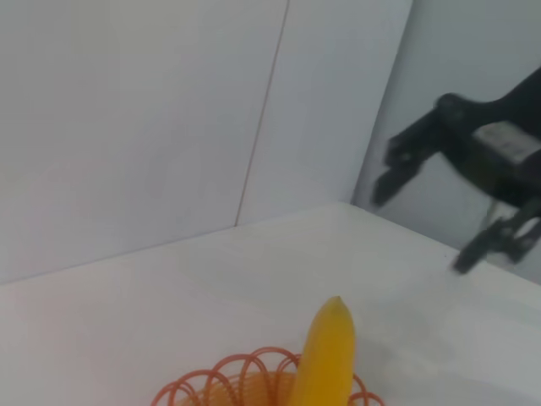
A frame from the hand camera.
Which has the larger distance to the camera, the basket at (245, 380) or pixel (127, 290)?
Pixel (127, 290)
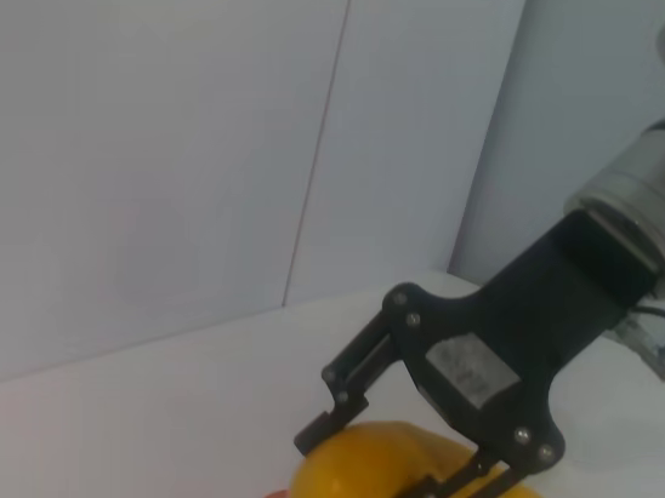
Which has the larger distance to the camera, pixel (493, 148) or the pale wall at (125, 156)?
Pixel (493, 148)
